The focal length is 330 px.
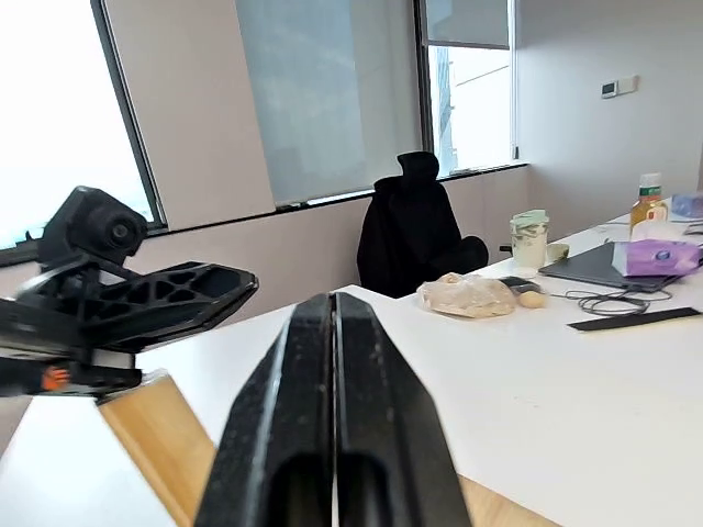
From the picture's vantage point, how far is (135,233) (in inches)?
8.45

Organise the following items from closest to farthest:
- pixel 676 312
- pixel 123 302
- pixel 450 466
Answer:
1. pixel 450 466
2. pixel 123 302
3. pixel 676 312

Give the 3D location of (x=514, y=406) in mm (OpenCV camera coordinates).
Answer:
(216, 158, 423)

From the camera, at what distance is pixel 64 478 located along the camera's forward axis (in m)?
0.429

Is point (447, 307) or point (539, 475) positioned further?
point (447, 307)

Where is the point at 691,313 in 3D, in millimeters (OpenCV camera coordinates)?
(588, 53, 558)

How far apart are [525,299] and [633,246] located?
23.9 centimetres

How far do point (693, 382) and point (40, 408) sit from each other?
1.008 metres

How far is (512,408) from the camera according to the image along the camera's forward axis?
16.53 inches

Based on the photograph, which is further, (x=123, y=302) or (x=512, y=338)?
(x=512, y=338)

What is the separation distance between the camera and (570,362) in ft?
1.616

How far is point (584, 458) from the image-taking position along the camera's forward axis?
1.110ft

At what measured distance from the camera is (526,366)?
50.1 centimetres

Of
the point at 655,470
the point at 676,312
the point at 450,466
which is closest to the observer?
the point at 450,466

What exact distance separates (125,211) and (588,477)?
452mm

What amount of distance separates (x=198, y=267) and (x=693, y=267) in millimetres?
900

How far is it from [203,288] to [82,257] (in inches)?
3.02

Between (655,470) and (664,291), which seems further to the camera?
(664,291)

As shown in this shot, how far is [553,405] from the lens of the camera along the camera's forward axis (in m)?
0.415

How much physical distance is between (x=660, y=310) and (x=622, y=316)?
0.070 m

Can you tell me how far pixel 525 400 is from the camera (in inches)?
16.96

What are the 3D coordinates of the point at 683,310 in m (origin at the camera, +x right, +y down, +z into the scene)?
(0.590, 0.048, 0.573)

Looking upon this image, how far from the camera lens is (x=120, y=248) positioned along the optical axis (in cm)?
20.6
